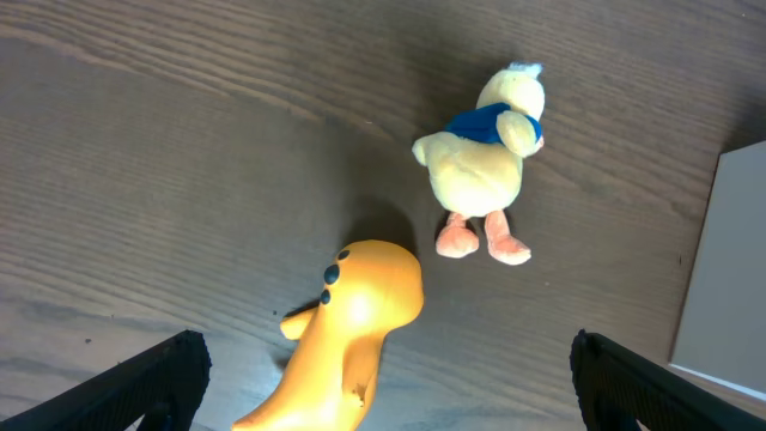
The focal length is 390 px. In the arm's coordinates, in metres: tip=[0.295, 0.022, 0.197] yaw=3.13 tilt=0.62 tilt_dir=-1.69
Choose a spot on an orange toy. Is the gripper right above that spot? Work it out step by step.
Orange toy: at (371, 298)
Where the gripper would land: (366, 308)
Gap right in the picture ≈ 0.003 m
Gap up in the picture ≈ 0.005 m
Picture right, in the arm's axes = (cos(yaw), sin(yaw)) = (cos(3.13), sin(3.13)) = (-1.000, 0.012)
Picture up, in the arm's axes = (-sin(yaw), cos(yaw)) = (-0.012, -1.000)
Move = gap right × picture right + gap up × picture up = 0.003 × (-1.000, 0.012) + 0.005 × (-0.012, -1.000) = (-0.003, -0.005) m
Target = tip + move = (0.295, 0.022) + (-0.003, -0.005) = (0.292, 0.017) m
Length of the move = √((-0.003)² + (-0.005)²) = 0.006 m
Lined up (within 0.02 m)? 0.006 < 0.02, so yes
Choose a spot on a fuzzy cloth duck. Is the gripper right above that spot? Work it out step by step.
Fuzzy cloth duck: at (472, 155)
Where the gripper would land: (366, 308)
Gap right in the picture ≈ 0.068 m
Gap up in the picture ≈ 0.098 m
Picture right, in the arm's axes = (cos(yaw), sin(yaw)) = (cos(3.13), sin(3.13)) = (-1.000, 0.012)
Picture up, in the arm's axes = (-sin(yaw), cos(yaw)) = (-0.012, -1.000)
Move = gap right × picture right + gap up × picture up = 0.068 × (-1.000, 0.012) + 0.098 × (-0.012, -1.000) = (-0.069, -0.097) m
Target = tip + move = (0.295, 0.022) + (-0.069, -0.097) = (0.226, -0.075) m
Length of the move = √((-0.069)² + (-0.097)²) = 0.119 m
Lined up (within 0.02 m)? 0.119 ≥ 0.02, so no
